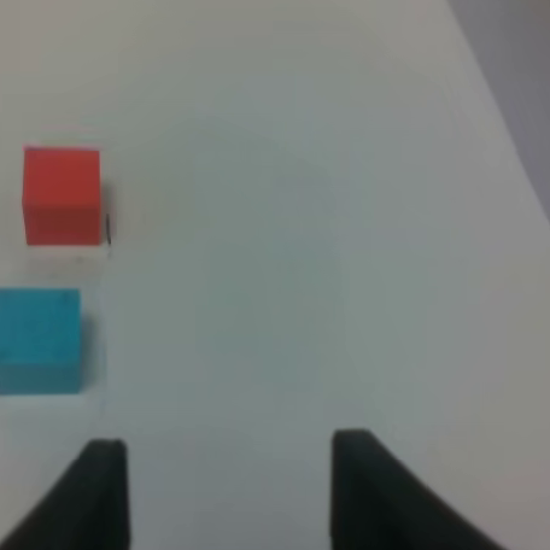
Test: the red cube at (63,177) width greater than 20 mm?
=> yes
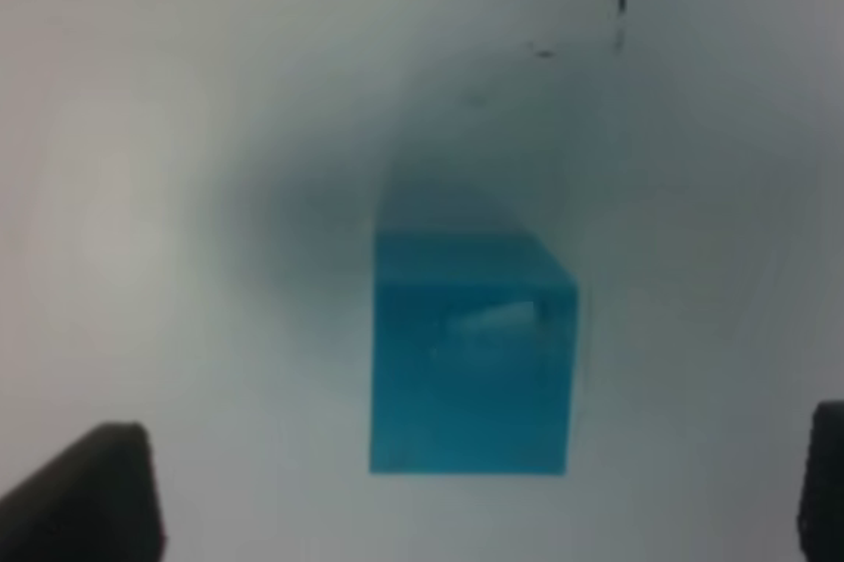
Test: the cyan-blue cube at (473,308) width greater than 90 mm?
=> no
